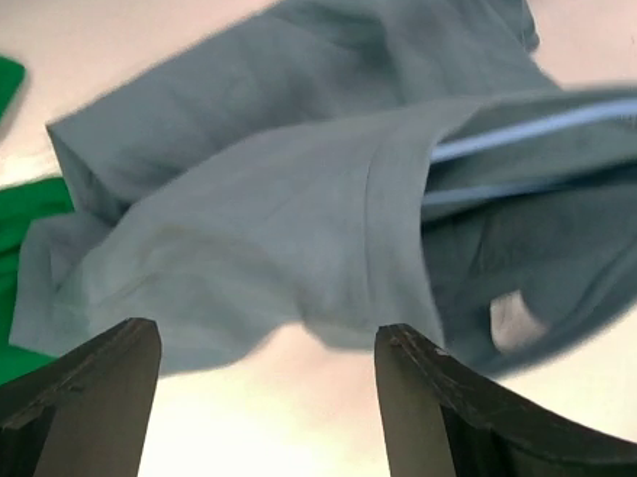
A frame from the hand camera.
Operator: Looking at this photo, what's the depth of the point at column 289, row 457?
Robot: Around 42.2 cm.
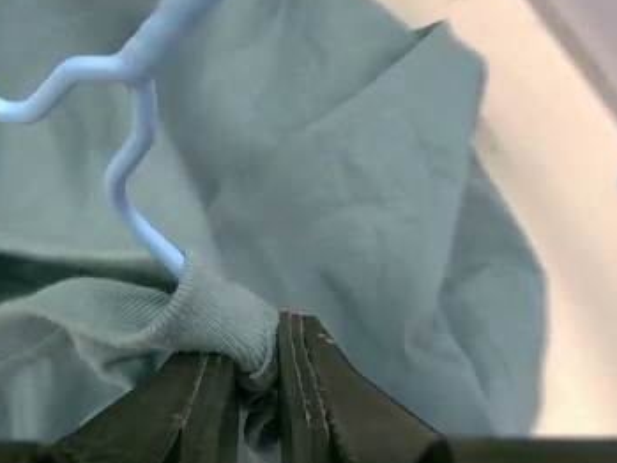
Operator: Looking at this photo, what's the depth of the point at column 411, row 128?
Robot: Around 31.5 cm.
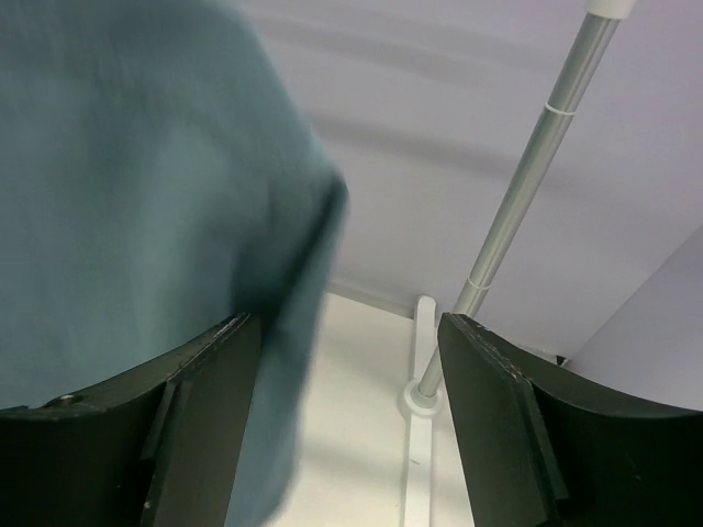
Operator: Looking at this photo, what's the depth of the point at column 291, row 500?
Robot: Around 48.6 cm.
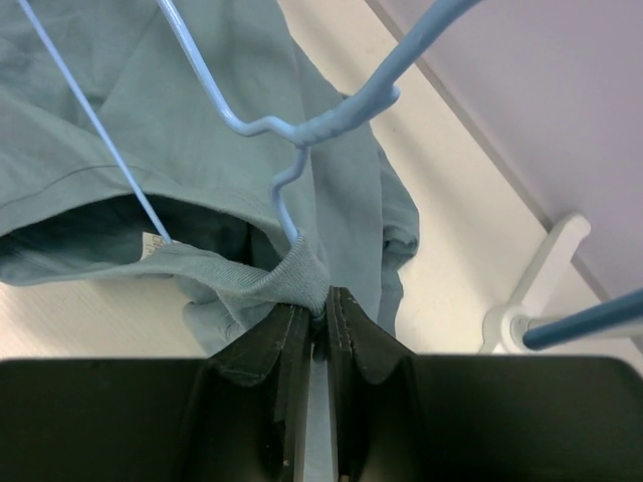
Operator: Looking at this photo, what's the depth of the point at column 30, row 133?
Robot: Around 24.3 cm.
